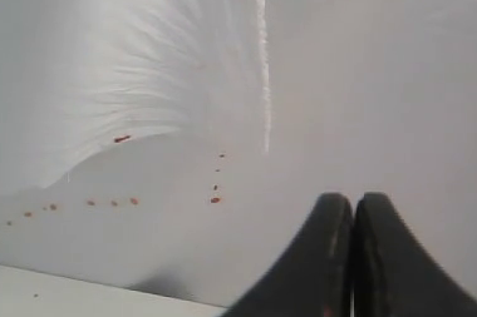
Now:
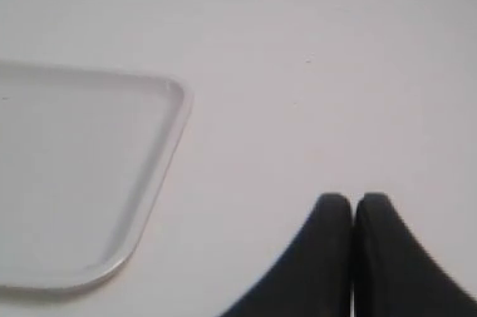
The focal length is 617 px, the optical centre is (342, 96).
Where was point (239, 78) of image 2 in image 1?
out of view
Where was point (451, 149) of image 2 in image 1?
out of view
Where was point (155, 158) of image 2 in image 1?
out of view
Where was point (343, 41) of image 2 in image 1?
out of view
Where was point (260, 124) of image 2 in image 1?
out of view
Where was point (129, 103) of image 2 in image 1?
out of view
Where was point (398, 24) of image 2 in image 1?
out of view
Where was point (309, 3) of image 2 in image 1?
out of view
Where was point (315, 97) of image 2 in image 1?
out of view
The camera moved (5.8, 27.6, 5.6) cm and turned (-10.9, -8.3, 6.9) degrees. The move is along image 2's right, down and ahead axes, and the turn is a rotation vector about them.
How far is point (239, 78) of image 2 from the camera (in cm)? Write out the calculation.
In image 1: out of view, so can't triangulate
Depth ≈ 48.7 cm
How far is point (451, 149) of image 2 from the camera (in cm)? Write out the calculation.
In image 1: out of view, so can't triangulate
Depth ≈ 43.7 cm
